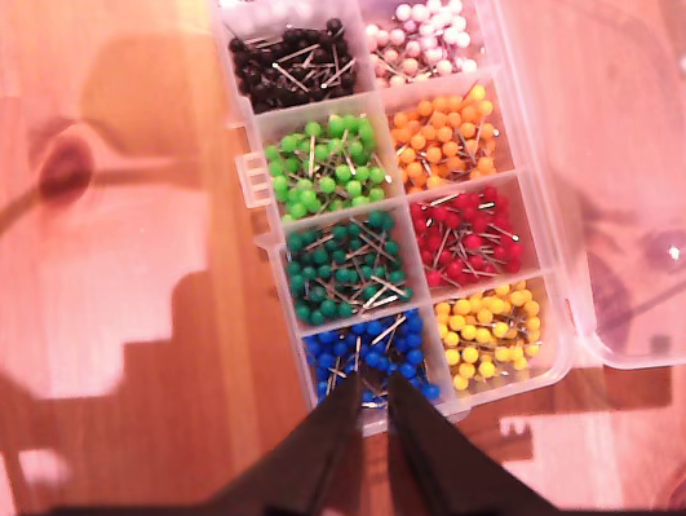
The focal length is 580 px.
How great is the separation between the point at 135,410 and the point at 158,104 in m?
0.076

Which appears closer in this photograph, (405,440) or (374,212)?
(405,440)

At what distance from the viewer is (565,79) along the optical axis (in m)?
0.158

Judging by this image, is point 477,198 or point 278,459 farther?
point 477,198

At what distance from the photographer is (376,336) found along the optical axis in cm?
14.3

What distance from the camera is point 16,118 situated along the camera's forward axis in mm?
146

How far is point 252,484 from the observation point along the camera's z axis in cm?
8.4

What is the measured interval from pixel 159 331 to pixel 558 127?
0.117 metres

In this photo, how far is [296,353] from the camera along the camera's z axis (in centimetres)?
13.7

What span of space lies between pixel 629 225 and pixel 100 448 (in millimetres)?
148

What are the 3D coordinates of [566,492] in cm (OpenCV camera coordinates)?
(5.9, 6.2, 15.2)

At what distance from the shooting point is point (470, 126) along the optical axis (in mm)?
147

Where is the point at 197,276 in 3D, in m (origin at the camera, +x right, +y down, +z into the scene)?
(-0.036, 0.005, 0.147)

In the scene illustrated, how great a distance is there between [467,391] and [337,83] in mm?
82

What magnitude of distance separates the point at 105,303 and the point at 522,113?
117 mm

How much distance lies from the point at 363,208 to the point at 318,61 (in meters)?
0.039

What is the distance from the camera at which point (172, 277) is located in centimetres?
14.7

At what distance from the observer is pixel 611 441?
0.504ft

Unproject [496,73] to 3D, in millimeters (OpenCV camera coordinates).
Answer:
(40, -48, 151)

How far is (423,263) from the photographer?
14.5 centimetres

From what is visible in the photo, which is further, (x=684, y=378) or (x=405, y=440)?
(x=684, y=378)
